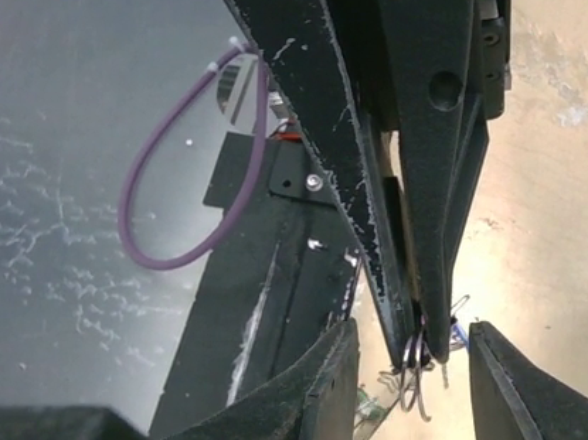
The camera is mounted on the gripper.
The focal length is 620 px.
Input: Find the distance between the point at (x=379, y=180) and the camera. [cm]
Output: Around 15.5 centimetres
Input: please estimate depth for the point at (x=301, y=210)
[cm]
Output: Around 48.6 centimetres
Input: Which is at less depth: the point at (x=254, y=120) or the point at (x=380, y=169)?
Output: The point at (x=380, y=169)
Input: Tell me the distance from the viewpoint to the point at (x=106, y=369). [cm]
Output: Around 46.3 centimetres
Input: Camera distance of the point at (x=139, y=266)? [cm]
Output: Around 48.9 centimetres
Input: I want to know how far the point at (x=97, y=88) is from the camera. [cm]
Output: Around 55.7 centimetres
